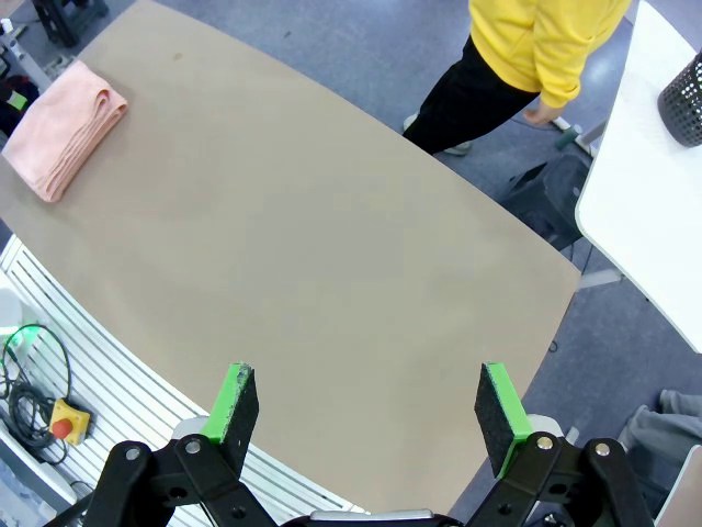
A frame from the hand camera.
(1) Please tell me whether the point at column 318, row 60 or the point at column 56, row 492 is farther from the camera.
Solution: point at column 318, row 60
(2) how far away is the towel @ column 66, row 126 from the point at column 389, row 436
Use millimetres. Number only.
Solution: 823
(3) Quick one: depth of the towel @ column 66, row 126? Use millimetres. Number only.
Solution: 584
(4) In this image, which is closer: the point at column 388, row 26 or the point at column 437, row 247?
Solution: point at column 437, row 247
(5) Calculate the distance from the point at column 437, row 247 to the point at column 56, row 492. Use millimetres. Number only.
Solution: 951
